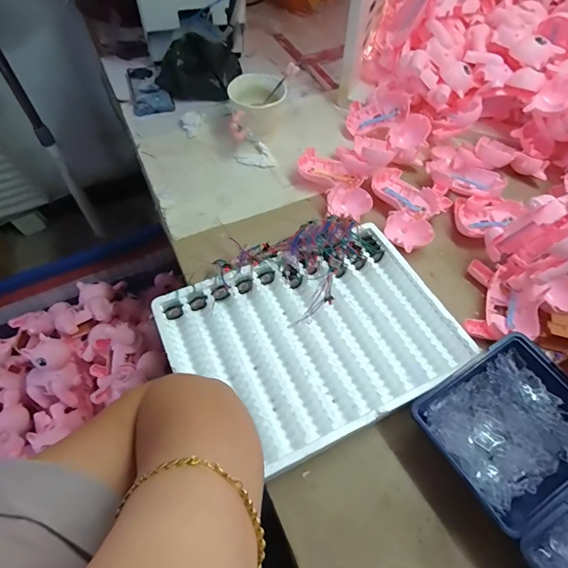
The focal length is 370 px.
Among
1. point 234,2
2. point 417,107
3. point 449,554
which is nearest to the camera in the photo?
point 449,554

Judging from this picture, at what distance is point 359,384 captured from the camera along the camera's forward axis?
45.2 centimetres

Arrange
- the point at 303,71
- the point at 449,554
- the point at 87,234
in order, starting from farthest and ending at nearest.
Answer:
the point at 87,234 > the point at 303,71 > the point at 449,554

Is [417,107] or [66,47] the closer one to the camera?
[417,107]

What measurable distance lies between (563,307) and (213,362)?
1.624ft

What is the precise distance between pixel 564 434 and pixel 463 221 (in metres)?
0.33

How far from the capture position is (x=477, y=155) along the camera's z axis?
2.139 feet

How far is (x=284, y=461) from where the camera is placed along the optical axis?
1.230ft

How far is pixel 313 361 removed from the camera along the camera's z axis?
0.47 metres

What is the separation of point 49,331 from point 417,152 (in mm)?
933

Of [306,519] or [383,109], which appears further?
[383,109]

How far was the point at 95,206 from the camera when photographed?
155.0cm

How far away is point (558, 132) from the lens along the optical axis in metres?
0.63

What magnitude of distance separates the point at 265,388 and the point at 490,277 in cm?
35.9

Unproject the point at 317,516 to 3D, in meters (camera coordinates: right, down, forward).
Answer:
(0.035, 0.247, 0.394)

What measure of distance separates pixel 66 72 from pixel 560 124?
119.0cm

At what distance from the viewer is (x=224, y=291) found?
50.2 cm

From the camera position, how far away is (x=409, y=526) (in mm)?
398

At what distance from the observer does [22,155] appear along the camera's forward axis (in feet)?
4.30

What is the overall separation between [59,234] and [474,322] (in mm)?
1779

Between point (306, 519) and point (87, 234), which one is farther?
point (87, 234)

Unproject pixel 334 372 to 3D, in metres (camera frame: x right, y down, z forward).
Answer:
(0.060, 0.106, 0.445)

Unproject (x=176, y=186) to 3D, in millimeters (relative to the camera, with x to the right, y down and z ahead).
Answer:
(-192, -175, 663)
